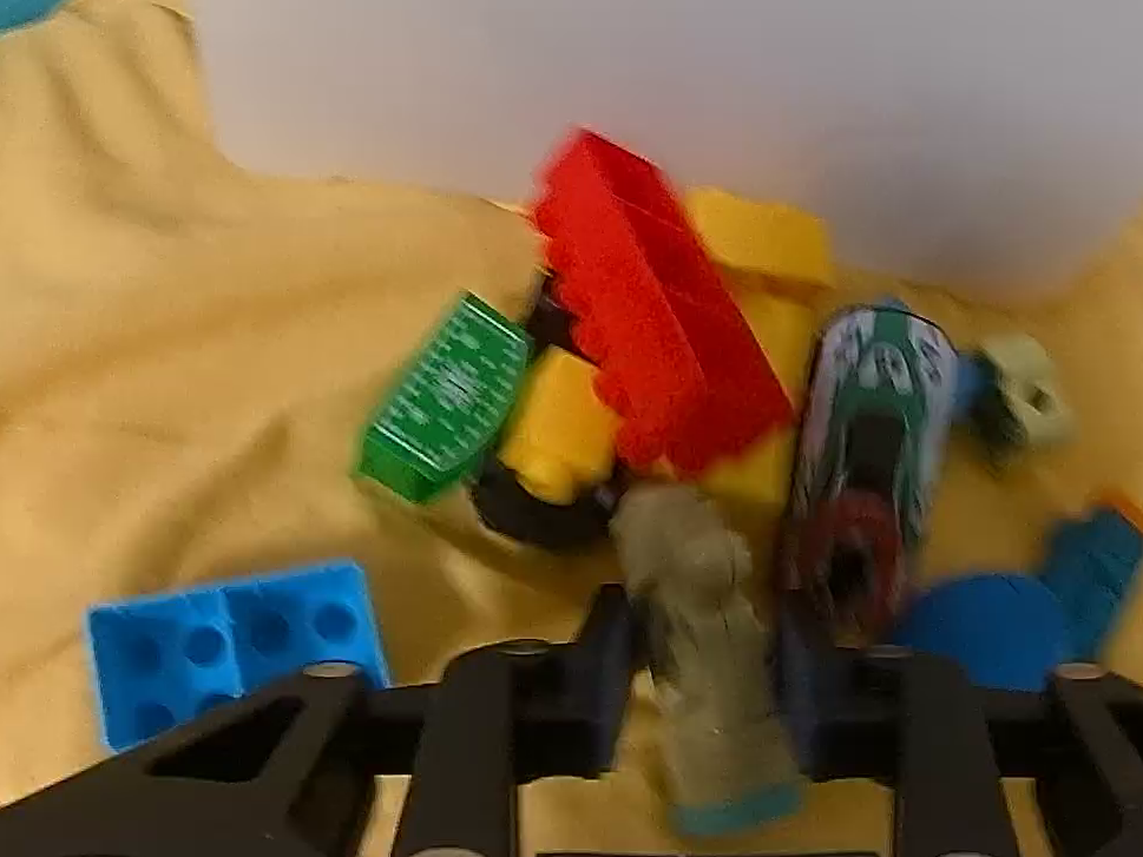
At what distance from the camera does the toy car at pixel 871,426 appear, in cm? 17.1 centimetres
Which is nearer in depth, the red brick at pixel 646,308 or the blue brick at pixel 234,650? The blue brick
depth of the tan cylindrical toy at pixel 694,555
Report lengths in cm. 14.0 centimetres
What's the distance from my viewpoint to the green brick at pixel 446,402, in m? 0.155 metres
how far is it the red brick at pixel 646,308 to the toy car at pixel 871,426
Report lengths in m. 0.052 metres
